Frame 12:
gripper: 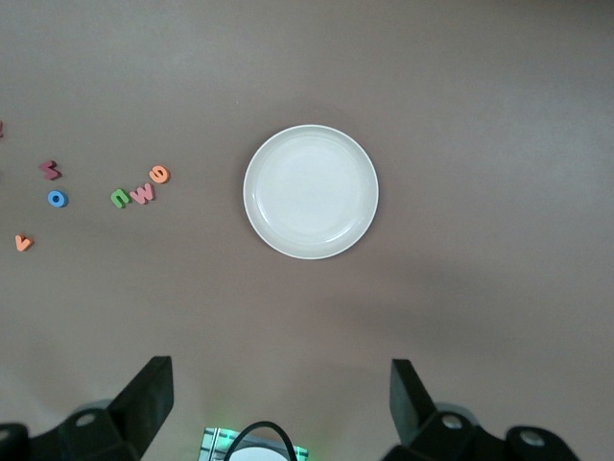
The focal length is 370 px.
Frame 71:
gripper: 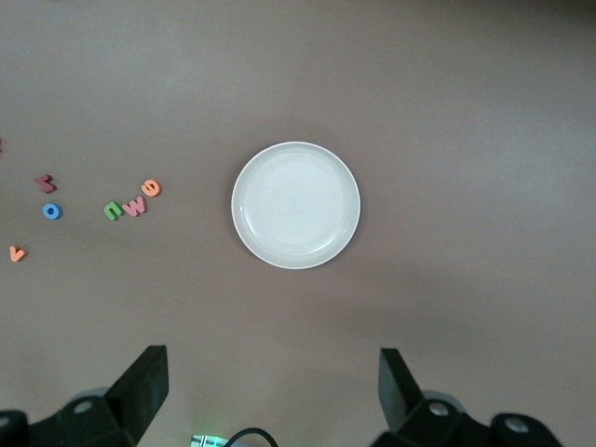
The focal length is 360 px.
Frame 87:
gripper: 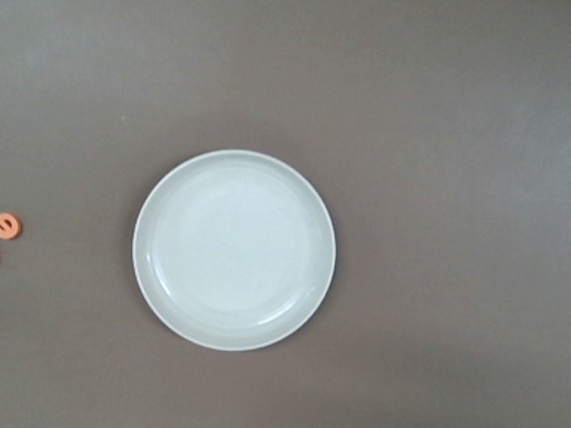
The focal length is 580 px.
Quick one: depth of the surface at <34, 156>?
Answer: 562 millimeters
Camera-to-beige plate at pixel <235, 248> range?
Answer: 580 millimeters
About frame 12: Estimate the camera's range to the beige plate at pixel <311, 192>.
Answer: 564 millimeters
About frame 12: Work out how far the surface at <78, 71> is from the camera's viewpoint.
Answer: 530 millimeters
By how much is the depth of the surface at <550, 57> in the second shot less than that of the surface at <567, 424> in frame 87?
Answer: 90 millimeters
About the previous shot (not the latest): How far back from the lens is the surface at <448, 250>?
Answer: 595 millimeters
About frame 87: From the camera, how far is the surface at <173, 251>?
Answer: 576 millimeters
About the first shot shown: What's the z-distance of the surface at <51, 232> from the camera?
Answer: 589 millimeters
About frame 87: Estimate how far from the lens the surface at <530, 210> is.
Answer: 601 millimeters
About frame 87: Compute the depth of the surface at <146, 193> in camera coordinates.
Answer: 574 millimeters
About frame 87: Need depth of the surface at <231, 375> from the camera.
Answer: 596 millimeters
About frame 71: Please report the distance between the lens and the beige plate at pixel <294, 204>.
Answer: 574 millimeters
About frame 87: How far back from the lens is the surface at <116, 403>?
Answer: 591 millimeters
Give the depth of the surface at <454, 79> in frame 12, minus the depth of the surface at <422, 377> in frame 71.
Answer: -115 millimeters
